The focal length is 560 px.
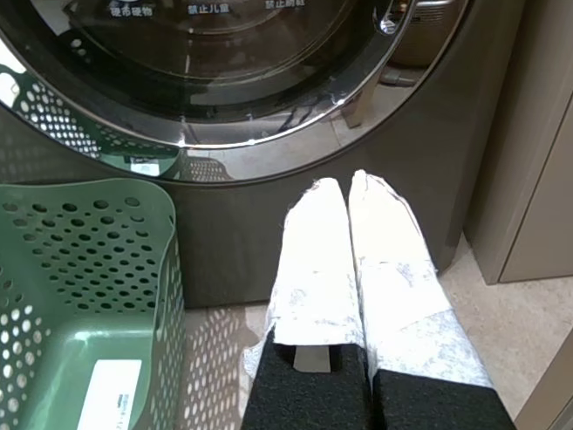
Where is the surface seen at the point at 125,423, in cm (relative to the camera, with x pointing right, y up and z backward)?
(-21.9, -28.5, -77.3)

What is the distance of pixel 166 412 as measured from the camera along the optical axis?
0.668 m

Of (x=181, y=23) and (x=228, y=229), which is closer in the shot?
(x=181, y=23)

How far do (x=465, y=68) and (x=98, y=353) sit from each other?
0.642 meters

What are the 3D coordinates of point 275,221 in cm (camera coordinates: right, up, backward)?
(-1.4, -0.9, -75.0)

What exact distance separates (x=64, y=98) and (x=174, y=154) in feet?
0.418

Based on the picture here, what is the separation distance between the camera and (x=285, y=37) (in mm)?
559

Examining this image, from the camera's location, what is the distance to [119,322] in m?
0.864

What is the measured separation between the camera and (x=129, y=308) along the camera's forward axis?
85.0 centimetres

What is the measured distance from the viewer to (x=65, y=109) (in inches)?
23.19

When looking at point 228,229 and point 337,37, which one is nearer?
point 337,37

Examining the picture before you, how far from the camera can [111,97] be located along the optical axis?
0.588 meters

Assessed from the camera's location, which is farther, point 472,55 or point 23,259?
point 23,259

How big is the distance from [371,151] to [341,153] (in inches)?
1.59

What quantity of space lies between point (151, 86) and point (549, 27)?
0.426 metres

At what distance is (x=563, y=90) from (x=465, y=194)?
0.202 meters

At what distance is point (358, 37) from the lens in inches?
22.41

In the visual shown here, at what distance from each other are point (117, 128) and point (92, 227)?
0.170m

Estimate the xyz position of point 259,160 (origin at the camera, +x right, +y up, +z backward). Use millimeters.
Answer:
(-30, 61, -650)

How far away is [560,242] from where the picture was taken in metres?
0.804

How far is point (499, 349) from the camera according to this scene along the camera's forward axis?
81.6 cm
